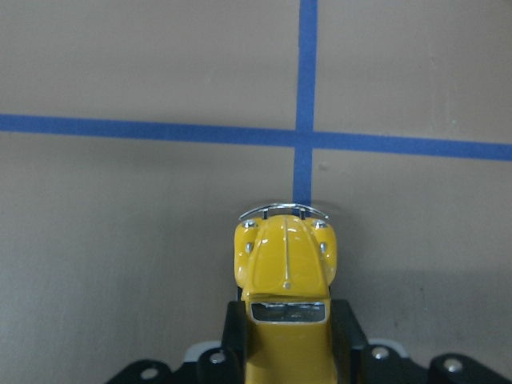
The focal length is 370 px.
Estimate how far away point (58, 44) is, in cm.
21.3
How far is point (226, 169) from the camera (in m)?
0.203
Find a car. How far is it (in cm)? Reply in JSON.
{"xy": [285, 242], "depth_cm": 15.3}
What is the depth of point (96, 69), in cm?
21.1
